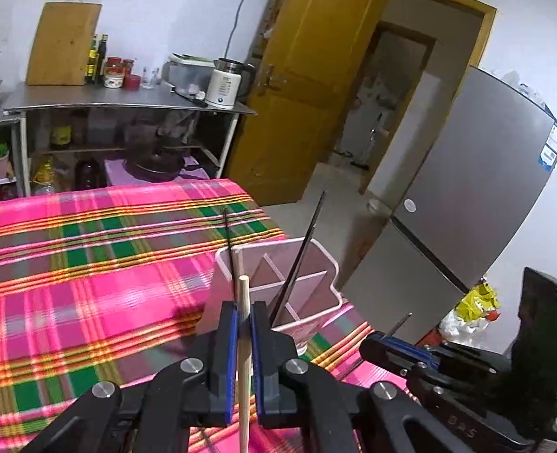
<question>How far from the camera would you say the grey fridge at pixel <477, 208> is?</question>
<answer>91.3 centimetres.</answer>
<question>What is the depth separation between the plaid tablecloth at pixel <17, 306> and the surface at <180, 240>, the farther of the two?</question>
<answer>24.1 centimetres.</answer>
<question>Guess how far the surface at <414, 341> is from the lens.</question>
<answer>115.9 centimetres.</answer>
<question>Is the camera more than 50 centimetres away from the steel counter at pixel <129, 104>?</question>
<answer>Yes.</answer>
